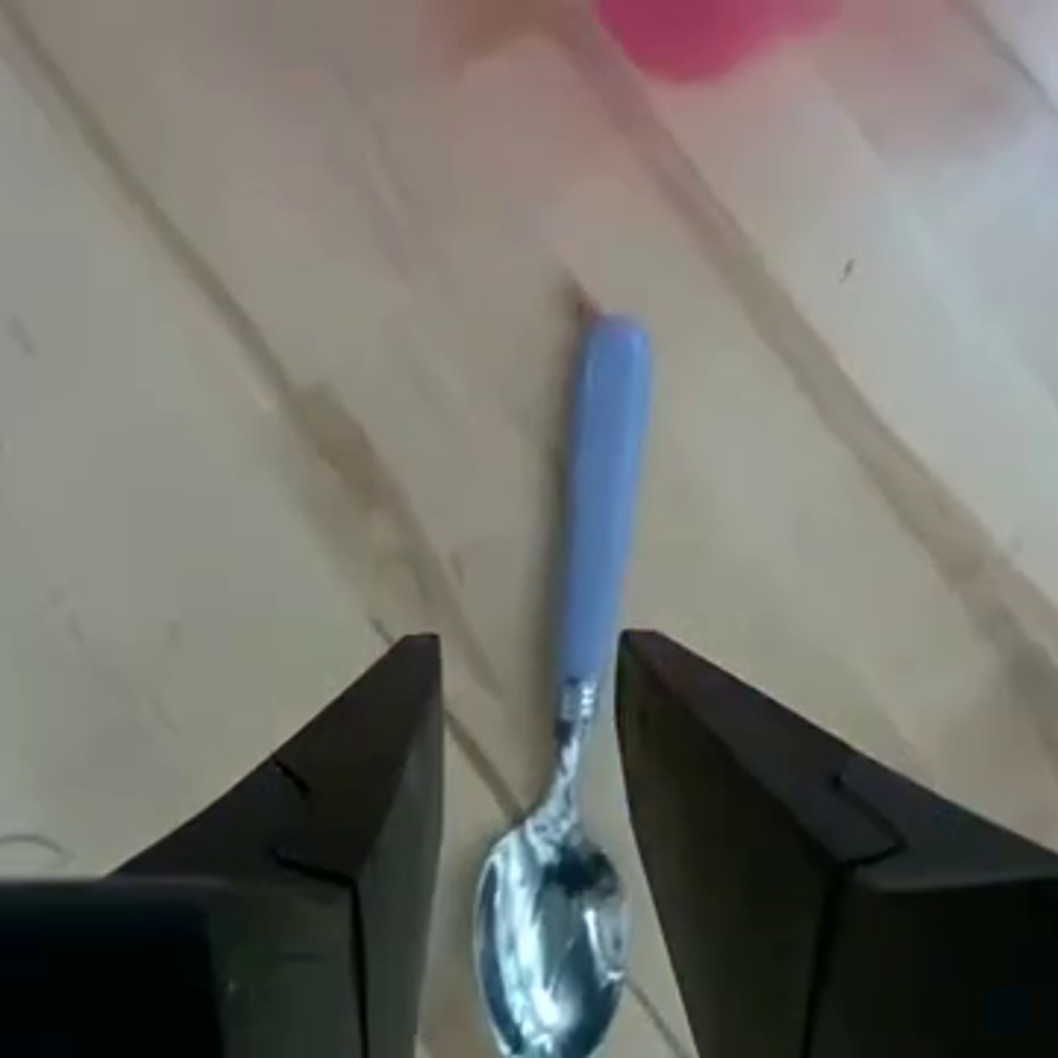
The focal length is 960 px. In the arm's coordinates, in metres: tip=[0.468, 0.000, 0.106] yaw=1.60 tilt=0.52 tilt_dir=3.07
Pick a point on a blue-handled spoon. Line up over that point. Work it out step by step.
Blue-handled spoon: at (580, 530)
Where the gripper would land: (484, 686)
Offset right in the picture ≈ 0.023 m
Offset up in the picture ≈ 0.037 m
Picture right, in the arm's axes = (cos(yaw), sin(yaw)) = (cos(1.60), sin(1.60)) = (-0.029, 1.000)
Picture up, in the arm's axes = (-sin(yaw), cos(yaw)) = (-1.000, -0.029)
Move = offset right · picture right + offset up · picture up = 0.023 · (-0.029, 1.000) + 0.037 · (-1.000, -0.029) = (-0.038, 0.022) m
Goal = tip + move = (0.468, 0.000) + (-0.038, 0.022) = (0.430, 0.022) m
Distance to move = √((-0.038)² + 0.022²) = 0.044 m
Lined up before moving (within 0.02 m)? 0.044 ≥ 0.02, so no
